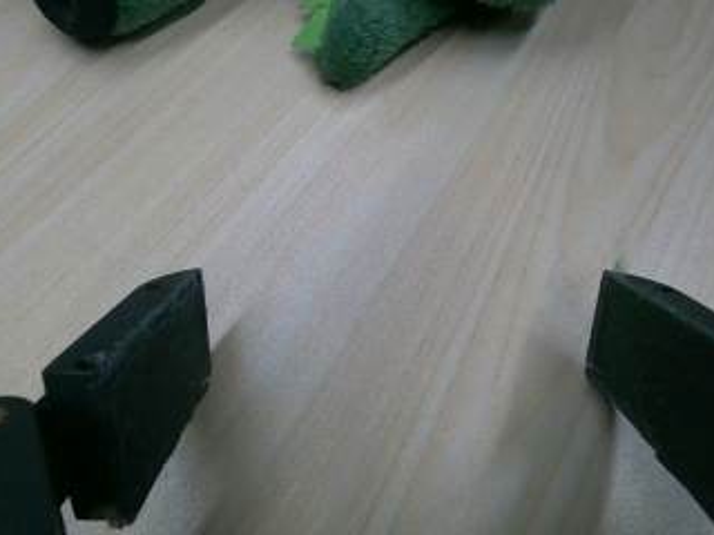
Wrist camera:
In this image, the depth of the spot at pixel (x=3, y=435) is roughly 5.1 cm.
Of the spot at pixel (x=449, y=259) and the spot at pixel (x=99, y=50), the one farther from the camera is the spot at pixel (x=99, y=50).
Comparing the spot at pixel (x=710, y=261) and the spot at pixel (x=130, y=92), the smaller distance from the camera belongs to the spot at pixel (x=710, y=261).
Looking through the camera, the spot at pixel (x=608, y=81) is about 14.4 cm away.
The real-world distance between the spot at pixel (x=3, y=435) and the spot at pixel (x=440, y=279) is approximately 8.6 cm.
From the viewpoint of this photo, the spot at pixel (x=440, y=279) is 11.3 cm away.
